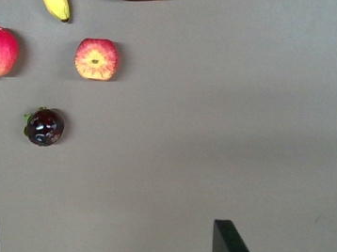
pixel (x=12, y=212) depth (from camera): 64cm
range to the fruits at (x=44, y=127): 56cm
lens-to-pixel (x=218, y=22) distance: 60cm
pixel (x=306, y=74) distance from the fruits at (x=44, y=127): 44cm
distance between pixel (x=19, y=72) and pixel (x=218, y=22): 34cm
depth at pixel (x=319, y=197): 68cm
